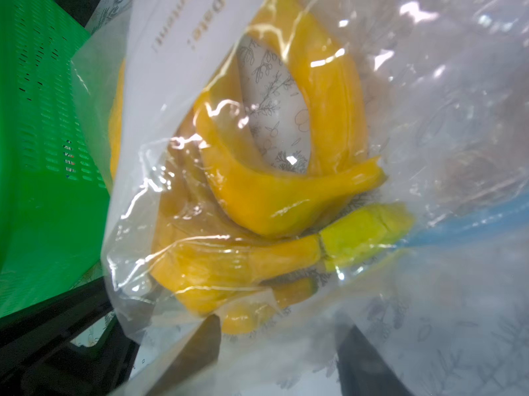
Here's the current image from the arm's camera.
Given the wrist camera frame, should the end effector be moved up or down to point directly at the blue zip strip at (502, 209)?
up
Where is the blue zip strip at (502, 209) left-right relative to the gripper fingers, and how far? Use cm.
10.0 to the right
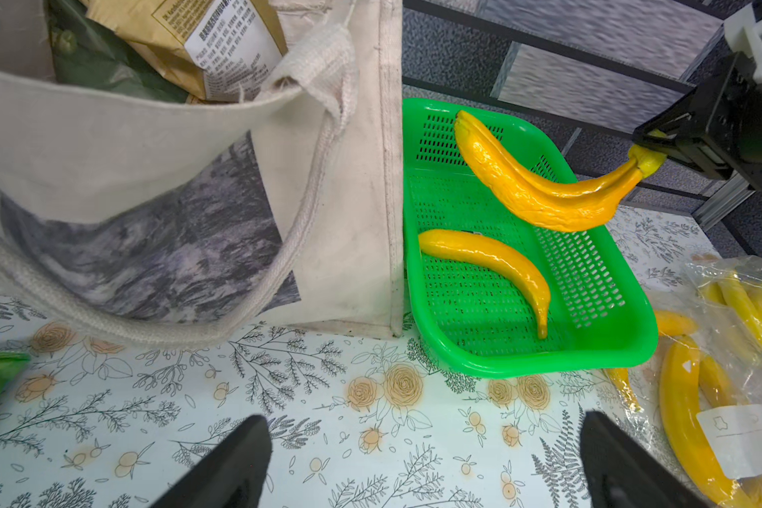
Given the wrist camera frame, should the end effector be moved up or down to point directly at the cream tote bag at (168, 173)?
up
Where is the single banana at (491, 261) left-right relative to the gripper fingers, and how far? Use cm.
9.1 to the right
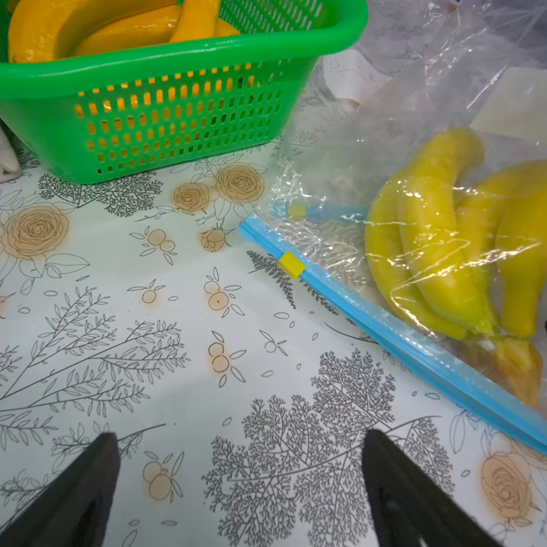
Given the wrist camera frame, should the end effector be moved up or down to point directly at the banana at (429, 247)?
up
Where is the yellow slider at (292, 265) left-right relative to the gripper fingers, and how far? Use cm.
3.5 to the right
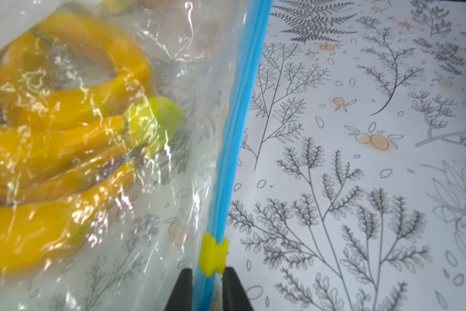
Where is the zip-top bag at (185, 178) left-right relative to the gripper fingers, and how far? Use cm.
1.2 to the left
